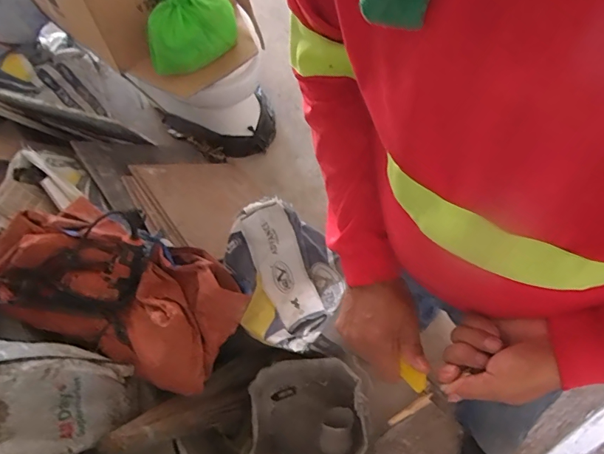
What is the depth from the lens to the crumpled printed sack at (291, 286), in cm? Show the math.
Edge pixels: (264, 199), (307, 354)
Physical size across the line of sight ≈ 41.6 cm
Size in pixels = sqrt((307 - 264)^2 + (354 - 199)^2) = 161 px
Focal length ≈ 420 px
Distance = focal length * physical size / size in pixels = 420 * 41.6 / 161 = 108.5 cm
